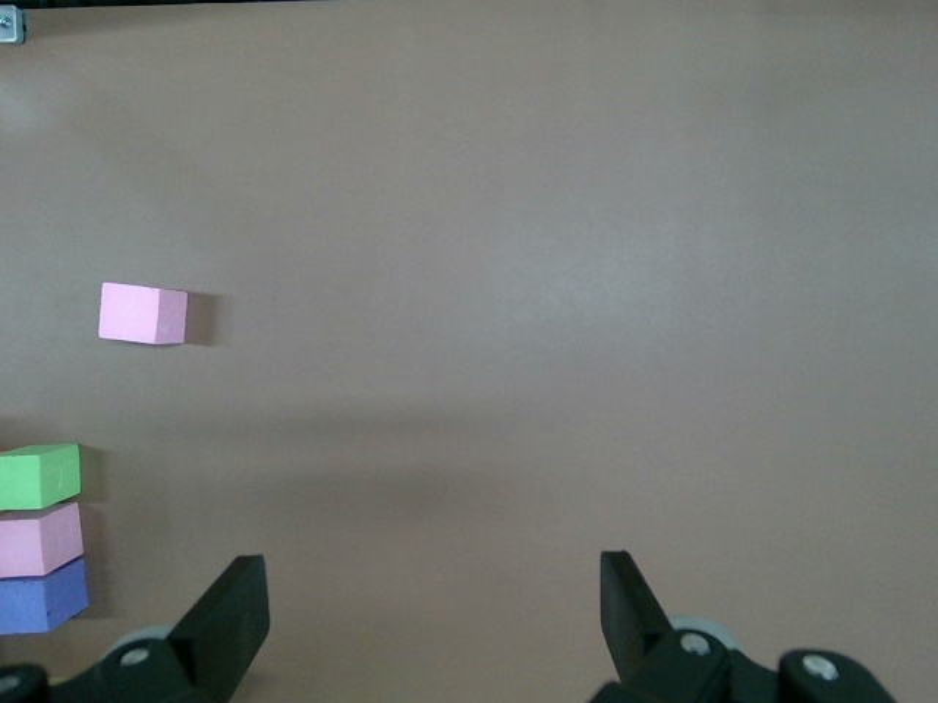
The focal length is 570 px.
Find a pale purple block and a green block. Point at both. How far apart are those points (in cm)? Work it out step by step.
Pale purple block: pixel (40, 541), depth: about 61.2 cm
Green block: pixel (40, 475), depth: about 60.9 cm
Offset across the image: about 7.3 cm
Depth offset = 61.2 - 60.9 = 0.3 cm
Total distance = sqrt(offset across the image^2 + depth offset^2) = sqrt(7.3^2 + 0.3^2) = 7.3 cm
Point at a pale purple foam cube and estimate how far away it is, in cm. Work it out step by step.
Pixel: (138, 314)
Edges: (139, 341), (146, 287)
Span in pixels = sqrt((146 - 139)^2 + (341 - 287)^2) = 54 px
True span: about 5.8 cm
Depth = focal length * true span / span in pixels = 570 * 5.8 / 54 = 61.2 cm
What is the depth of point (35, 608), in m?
0.614
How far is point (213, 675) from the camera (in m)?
0.119
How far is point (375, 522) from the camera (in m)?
0.657
